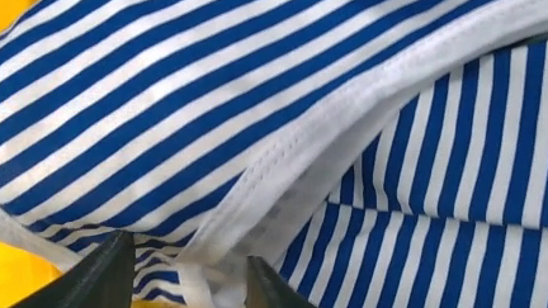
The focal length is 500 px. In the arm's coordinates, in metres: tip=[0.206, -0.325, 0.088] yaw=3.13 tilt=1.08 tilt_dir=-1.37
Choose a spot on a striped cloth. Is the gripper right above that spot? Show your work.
Striped cloth: at (192, 93)
Spot straight below the gripper: (208, 272)
Error right in the picture ≈ 0.009 m, ignoring height (the point only appears left of the landing spot because of the viewpoint)
Error up in the picture ≈ 0.048 m
Picture right, in the arm's axes = (cos(yaw), sin(yaw)) = (cos(3.13), sin(3.13)) = (-1.000, 0.012)
Picture up, in the arm's axes = (-sin(yaw), cos(yaw)) = (-0.012, -1.000)
Move = error right × picture right + error up × picture up = 0.009 × (-1.000, 0.012) + 0.048 × (-0.012, -1.000) = (-0.010, -0.048) m
Goal = tip + move = (0.206, -0.325) + (-0.010, -0.048) = (0.196, -0.373) m
Length of the move = √((-0.010)² + (-0.048)²) = 0.049 m
Lined up (within 0.02 m)? 0.049 ≥ 0.02, so no
